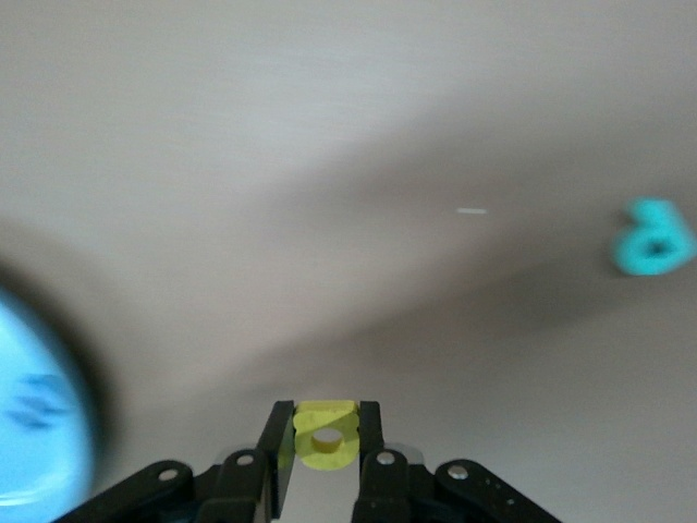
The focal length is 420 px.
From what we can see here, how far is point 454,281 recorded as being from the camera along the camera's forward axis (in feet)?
0.661

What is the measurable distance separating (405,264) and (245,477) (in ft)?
0.395

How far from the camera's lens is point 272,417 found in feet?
0.479

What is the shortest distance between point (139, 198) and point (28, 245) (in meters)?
0.069

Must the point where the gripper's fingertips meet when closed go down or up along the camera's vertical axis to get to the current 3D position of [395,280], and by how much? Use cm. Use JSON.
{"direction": "up", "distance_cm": 5.5}

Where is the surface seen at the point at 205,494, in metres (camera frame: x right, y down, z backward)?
(-0.038, 0.059, -0.108)

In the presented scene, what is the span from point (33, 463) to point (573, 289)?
31.8 centimetres

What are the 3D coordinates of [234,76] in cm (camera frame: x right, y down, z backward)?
(-5.1, -8.3, -18.3)

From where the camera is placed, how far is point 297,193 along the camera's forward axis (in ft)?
0.642

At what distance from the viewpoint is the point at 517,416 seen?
220 millimetres

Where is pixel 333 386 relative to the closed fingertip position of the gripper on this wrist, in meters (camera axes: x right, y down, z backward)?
(0.001, 0.002, -0.060)

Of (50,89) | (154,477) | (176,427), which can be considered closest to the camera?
(154,477)

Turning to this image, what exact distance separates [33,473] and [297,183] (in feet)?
0.786

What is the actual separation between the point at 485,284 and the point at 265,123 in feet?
0.413

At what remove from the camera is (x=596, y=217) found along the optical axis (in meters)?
0.187

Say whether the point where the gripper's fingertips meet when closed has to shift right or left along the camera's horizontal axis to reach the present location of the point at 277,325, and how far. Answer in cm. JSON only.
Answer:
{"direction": "left", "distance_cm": 2.8}

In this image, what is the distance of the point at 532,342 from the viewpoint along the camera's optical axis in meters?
0.207

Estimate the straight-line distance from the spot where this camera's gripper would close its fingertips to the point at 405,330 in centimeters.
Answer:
6.7

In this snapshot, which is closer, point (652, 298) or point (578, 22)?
point (578, 22)

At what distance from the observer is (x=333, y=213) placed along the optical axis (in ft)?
0.647

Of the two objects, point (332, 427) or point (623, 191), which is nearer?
point (332, 427)

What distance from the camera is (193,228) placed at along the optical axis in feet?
0.674

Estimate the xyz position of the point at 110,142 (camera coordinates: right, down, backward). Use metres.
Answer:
(-0.113, -0.058, -0.197)

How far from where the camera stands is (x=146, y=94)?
7.43 inches

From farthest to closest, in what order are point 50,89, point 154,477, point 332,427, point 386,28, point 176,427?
point 176,427, point 50,89, point 386,28, point 332,427, point 154,477

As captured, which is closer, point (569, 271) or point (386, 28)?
point (386, 28)

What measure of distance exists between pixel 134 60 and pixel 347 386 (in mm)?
185
